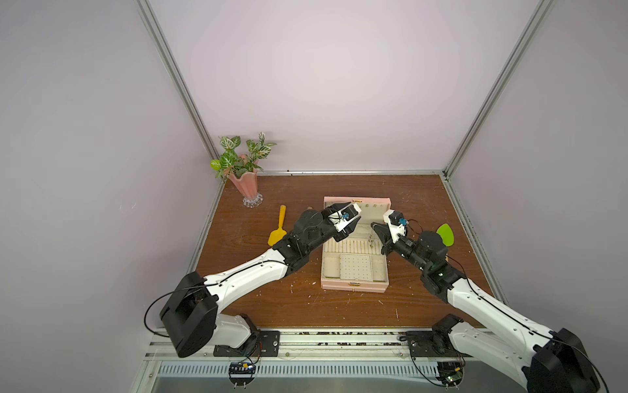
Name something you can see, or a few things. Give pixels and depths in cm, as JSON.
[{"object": "plant in pink vase", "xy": [237, 164], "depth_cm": 96.6}]
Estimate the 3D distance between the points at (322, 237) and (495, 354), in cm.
45.8
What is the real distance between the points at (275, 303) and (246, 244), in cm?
27.9
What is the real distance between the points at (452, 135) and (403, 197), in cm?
35.8
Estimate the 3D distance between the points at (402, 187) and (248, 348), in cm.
92.2
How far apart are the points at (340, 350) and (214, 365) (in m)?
0.39
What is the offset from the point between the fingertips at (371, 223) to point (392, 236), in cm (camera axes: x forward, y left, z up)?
-9.2, -4.0, -2.7
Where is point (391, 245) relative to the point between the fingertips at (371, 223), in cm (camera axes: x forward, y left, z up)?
-8.6, -3.7, -5.4
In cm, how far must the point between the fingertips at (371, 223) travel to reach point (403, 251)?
13.6
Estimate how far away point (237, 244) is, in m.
0.99
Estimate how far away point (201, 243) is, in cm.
103.9
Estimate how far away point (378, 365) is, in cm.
71.7
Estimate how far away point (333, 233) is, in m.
0.66
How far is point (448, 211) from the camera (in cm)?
109.0
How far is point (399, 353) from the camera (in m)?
0.74
